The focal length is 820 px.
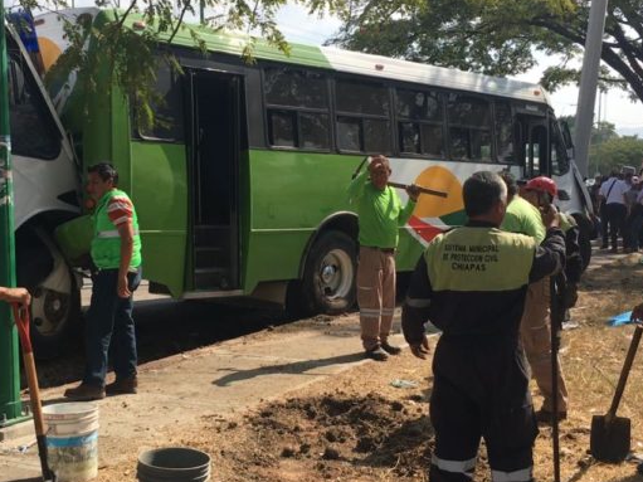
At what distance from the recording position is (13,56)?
7.29 metres

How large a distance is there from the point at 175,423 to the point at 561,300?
2.64m

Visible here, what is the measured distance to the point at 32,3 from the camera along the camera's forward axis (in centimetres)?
471

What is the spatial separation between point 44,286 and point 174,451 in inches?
156

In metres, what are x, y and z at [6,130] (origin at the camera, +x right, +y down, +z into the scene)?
(-1.95, -0.68, 5.08)

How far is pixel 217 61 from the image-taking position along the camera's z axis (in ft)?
28.2

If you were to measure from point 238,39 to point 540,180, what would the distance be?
416 cm

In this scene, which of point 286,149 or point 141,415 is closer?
point 141,415

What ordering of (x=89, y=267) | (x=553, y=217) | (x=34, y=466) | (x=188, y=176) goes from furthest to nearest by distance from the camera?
(x=188, y=176) → (x=89, y=267) → (x=553, y=217) → (x=34, y=466)

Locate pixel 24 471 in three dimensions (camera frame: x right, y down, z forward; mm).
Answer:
(-1645, 1275, 4541)

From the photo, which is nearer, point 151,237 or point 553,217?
point 553,217

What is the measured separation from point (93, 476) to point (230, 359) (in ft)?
9.82

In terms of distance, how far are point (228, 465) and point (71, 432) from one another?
3.19 ft

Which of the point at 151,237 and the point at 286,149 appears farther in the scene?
the point at 286,149

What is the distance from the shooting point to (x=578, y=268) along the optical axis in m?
5.76

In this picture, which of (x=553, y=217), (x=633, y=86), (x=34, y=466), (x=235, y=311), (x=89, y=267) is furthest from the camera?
(x=633, y=86)

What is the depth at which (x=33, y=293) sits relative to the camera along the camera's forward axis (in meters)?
7.25

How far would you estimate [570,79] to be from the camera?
2415 centimetres

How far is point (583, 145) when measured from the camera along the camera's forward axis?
13.6 metres

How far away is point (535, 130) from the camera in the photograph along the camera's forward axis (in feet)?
44.1

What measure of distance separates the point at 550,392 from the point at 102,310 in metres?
3.23

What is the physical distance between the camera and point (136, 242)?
20.3 ft

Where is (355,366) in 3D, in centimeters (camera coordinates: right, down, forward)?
(30, 110, 718)
